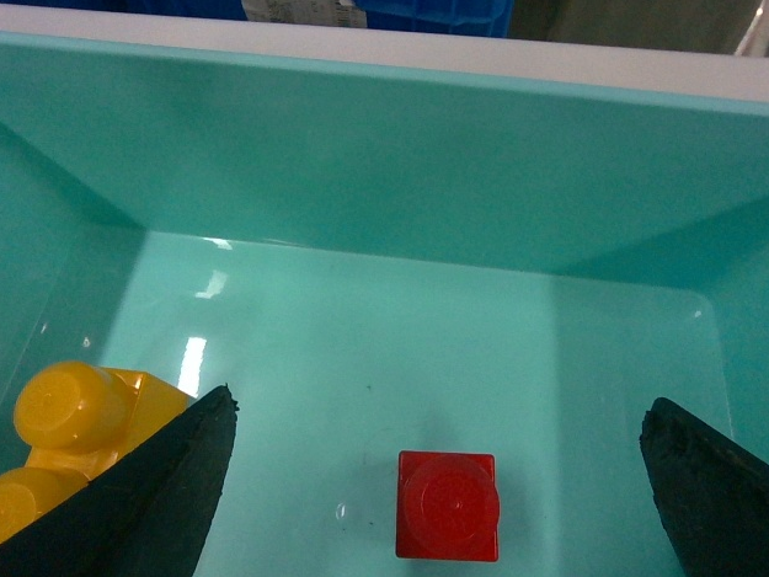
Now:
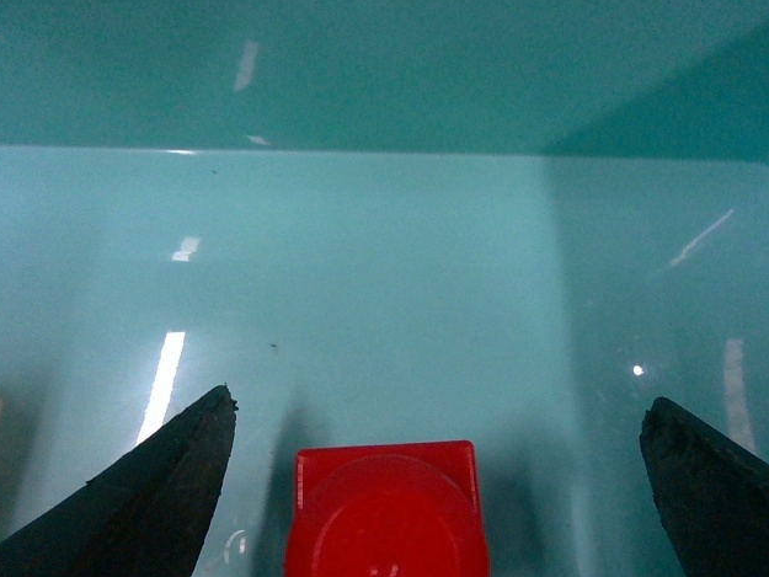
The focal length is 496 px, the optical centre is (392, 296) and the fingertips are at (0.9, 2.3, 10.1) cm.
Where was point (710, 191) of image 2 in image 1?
[660, 307]
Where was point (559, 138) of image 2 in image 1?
[563, 265]
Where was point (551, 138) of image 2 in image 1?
[558, 264]
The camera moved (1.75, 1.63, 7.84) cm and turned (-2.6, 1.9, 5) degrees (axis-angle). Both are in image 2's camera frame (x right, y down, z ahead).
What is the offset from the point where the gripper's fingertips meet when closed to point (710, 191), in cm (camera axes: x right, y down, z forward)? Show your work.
Same point in image 1: (660, 307)
Lens distortion: small
Corrected for the turn = (660, 307) rotated by (2.6, -1.9, -5) degrees = (638, 262)
Shift in x = 638 − 710 = -72 px
Pixels from centre = 638 − 392 = 246 px
Depth = (focal length × move right − pixels from centre × move ahead) / shift = (496 × 1.75 − 246 × 7.84) / (-72) = (868 − 1928.64) / (-72) = -1060.64 / (-72) = 14.7 cm
Right of the camera = (x − centre x) × depth / focal length = (710 − 392) × 14.7 / 496 = 9.4 cm
Down from the camera = (y − centre y) × depth / focal length = (191 − 296) × 14.7 / 496 = -3.1 cm
Offset = (right, down, depth) − fingertips = (9.4, -3.1, 14.7) − (0.9, 2.3, 10.1) = (8.5, -5.4, 4.6) cm
Between the fingers? no
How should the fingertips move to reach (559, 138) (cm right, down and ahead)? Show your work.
Same point in image 1: (563, 265)
Lens distortion: small
Corrected for the turn = (563, 265) rotated by (2.6, -1.9, -5) degrees = (541, 229)
Shift in y = 229 − 138 = 91 px
Pixels from centre = 229 − 296 = -67 px
Depth = (focal length × move down − pixels from centre × move ahead) / shift = (496 × 1.63 − (-67) × 7.84) / 91 = (808.48 − (-525.28)) / 91 = 1333.76 / 91 = 14.7 cm
Right of the camera = (x − centre x) × depth / focal length = (559 − 392) × 14.7 / 496 = 4.9 cm
Down from the camera = (y − centre y) × depth / focal length = (138 − 296) × 14.7 / 496 = -4.7 cm
Offset = (right, down, depth) − fingertips = (4.9, -4.7, 14.7) − (0.9, 2.3, 10.1) = (4.0, -7.0, 4.6) cm
Between the fingers? no
